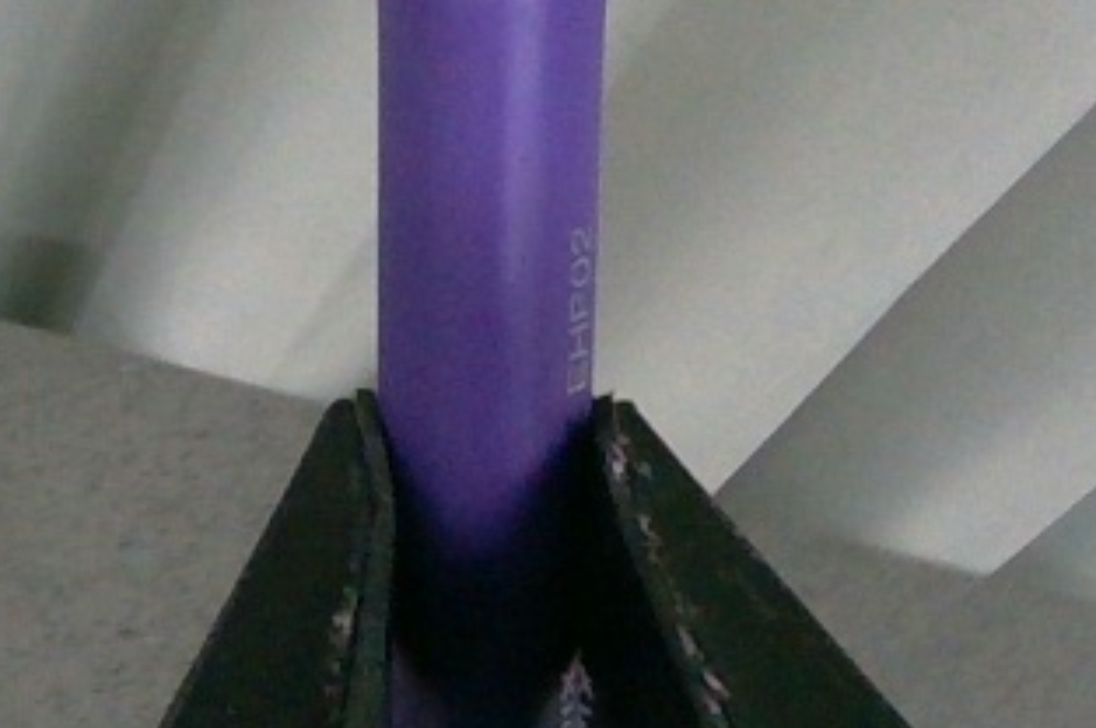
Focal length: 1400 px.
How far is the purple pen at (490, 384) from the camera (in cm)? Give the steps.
Actual span ≈ 1.4 cm
Opposite edges: (378, 384), (588, 385)
Apparent span = √((588 − 378)² + (385 − 384)²) = 210 px
Distance = focal length × actual span / apparent span = 1400 × 1.4 / 210 = 9.3 cm
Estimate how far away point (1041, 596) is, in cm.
57.4
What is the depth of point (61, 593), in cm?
37.8
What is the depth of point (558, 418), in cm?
9.0
